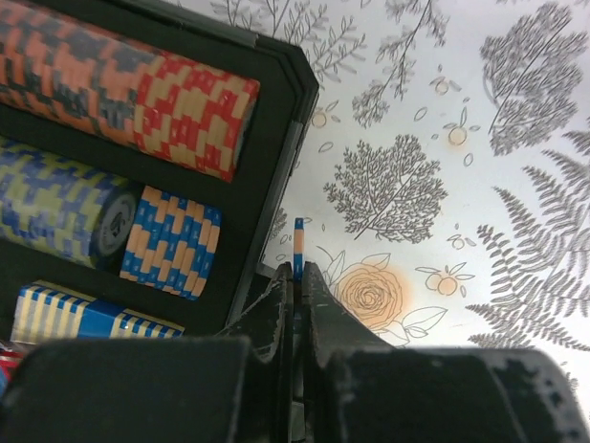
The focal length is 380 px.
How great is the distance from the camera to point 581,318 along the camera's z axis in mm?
204

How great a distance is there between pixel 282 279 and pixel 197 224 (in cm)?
4.1

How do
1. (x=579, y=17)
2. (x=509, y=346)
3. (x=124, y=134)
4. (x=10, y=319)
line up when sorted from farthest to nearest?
(x=579, y=17) → (x=10, y=319) → (x=124, y=134) → (x=509, y=346)

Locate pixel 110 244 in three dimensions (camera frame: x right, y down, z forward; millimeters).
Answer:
(-72, 9, 148)

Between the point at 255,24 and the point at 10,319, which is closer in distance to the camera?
the point at 10,319

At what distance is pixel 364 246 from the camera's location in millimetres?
203

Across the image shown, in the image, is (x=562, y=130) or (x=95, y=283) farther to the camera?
(x=562, y=130)

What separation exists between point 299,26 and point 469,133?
103mm

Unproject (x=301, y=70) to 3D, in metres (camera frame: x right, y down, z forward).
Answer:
(0.003, -0.056, 0.140)

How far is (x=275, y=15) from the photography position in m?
0.19

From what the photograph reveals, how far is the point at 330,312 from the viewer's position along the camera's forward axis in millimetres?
93

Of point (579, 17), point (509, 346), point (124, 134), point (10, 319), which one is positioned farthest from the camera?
point (579, 17)

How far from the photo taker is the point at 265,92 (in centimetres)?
14.2

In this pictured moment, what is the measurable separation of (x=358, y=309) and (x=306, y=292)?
0.358 feet

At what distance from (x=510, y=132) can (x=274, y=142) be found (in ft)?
0.42

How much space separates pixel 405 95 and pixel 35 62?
15.7 cm

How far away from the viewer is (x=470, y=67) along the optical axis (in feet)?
0.61

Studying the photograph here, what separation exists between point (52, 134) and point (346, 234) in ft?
0.46

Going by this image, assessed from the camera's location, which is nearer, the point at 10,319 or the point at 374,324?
the point at 10,319

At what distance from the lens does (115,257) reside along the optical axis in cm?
15.5

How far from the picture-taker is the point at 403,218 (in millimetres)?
200

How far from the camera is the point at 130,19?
140 mm

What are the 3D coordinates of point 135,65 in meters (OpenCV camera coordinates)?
(-0.055, -0.053, 0.129)
